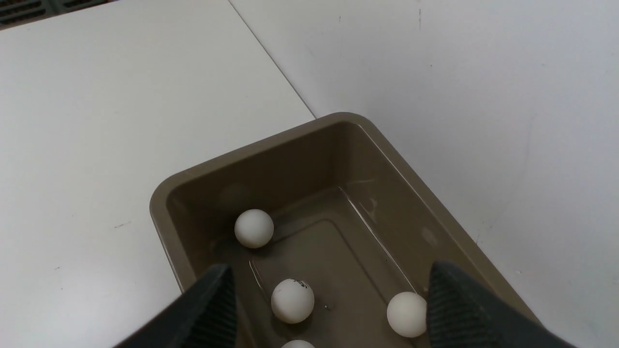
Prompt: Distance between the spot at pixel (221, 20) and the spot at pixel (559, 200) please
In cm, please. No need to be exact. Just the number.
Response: 57

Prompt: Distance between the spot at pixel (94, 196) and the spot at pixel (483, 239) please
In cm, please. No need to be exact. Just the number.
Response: 41

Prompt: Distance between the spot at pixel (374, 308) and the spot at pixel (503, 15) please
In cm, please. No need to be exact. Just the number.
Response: 29

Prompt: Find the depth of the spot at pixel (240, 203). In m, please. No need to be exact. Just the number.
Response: 0.45

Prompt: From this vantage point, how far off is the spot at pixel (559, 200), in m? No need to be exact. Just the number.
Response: 0.28

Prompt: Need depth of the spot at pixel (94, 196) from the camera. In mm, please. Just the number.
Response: 491

